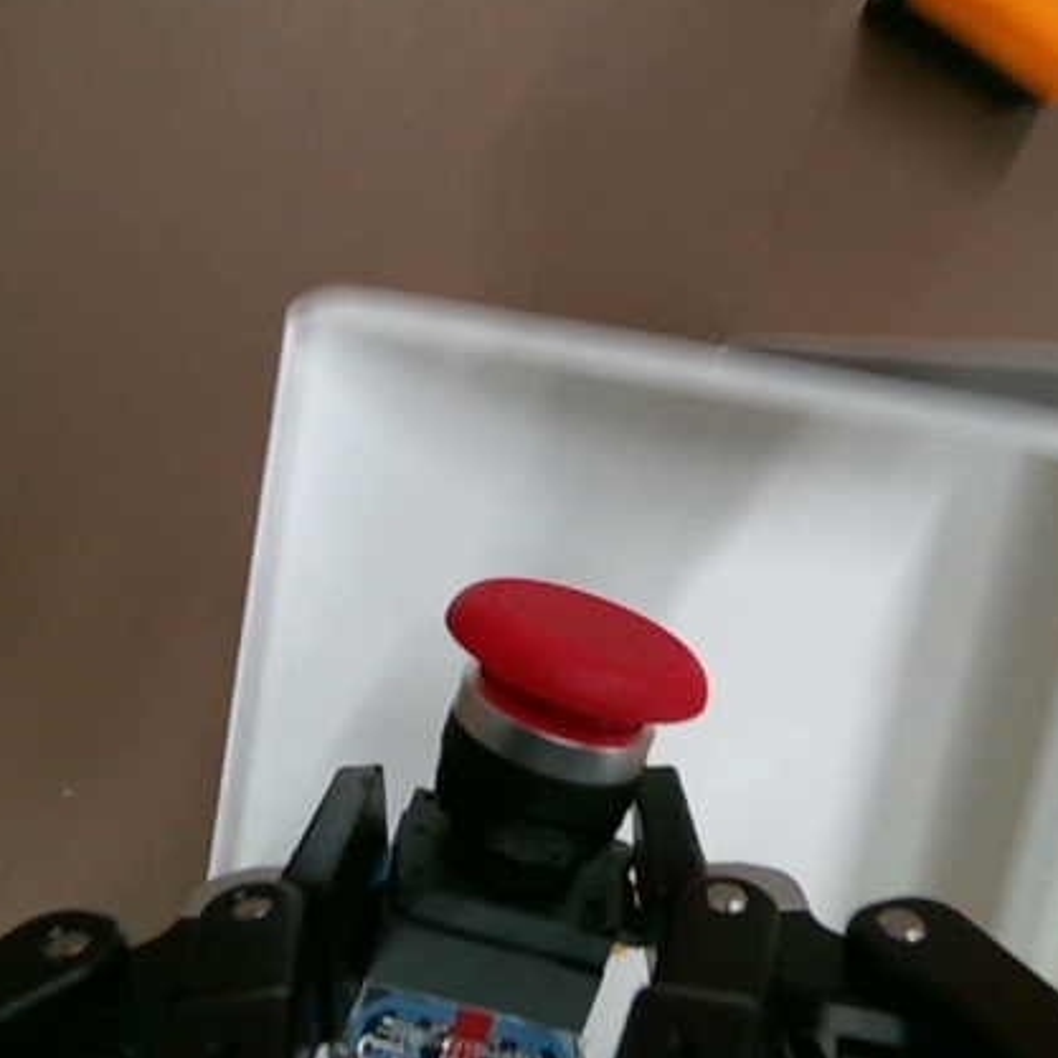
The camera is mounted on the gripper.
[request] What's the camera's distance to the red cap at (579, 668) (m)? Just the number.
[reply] 0.127
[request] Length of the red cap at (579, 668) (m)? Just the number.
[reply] 0.036
